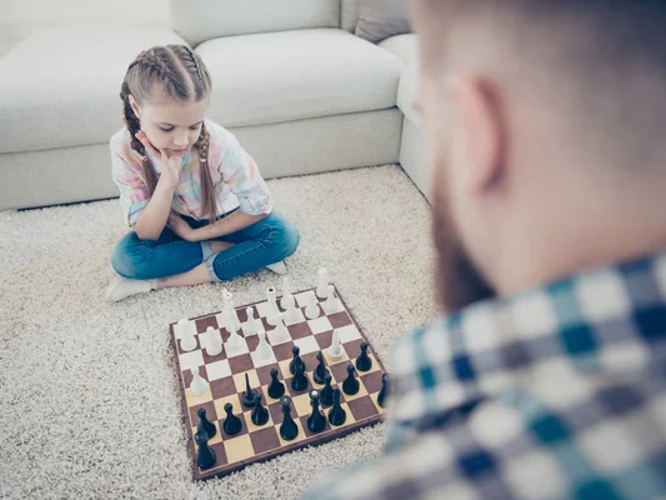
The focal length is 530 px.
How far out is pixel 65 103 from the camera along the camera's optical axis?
6.00 ft

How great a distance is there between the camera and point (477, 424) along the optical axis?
1.15 ft

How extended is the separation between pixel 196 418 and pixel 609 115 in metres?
1.15

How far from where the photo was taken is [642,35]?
300 millimetres

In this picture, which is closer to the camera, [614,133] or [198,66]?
[614,133]

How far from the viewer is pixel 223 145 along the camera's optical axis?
155 cm

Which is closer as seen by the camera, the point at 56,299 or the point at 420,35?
the point at 420,35

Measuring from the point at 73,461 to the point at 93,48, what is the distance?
168cm

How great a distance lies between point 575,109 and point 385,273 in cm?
142

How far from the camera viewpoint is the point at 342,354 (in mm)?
1398

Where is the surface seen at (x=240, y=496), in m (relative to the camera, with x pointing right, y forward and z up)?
(-0.20, 1.13, -0.53)

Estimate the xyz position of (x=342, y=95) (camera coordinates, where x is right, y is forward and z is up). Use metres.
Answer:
(0.04, 2.06, 0.60)

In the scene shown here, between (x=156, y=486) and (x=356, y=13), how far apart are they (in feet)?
6.94

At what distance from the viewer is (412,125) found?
2.11 m

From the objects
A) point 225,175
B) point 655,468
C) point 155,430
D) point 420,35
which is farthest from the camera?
point 225,175

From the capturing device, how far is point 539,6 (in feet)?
1.10

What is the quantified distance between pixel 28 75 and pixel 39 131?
25 cm

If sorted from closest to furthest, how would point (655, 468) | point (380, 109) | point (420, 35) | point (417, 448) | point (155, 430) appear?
point (655, 468) → point (417, 448) → point (420, 35) → point (155, 430) → point (380, 109)

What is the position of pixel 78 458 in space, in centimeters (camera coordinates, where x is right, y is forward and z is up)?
(-59, 121, -48)

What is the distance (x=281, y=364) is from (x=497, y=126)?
1112mm

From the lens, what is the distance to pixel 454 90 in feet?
1.25

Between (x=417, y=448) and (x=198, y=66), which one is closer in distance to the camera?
(x=417, y=448)

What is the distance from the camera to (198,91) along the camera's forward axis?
4.33 feet
